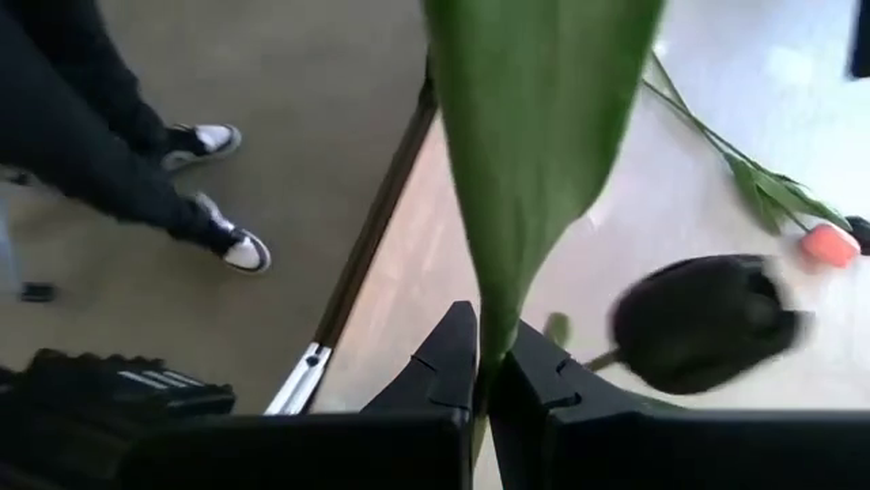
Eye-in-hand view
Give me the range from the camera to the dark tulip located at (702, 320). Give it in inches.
4.3 in
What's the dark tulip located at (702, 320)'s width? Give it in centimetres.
4.3 cm
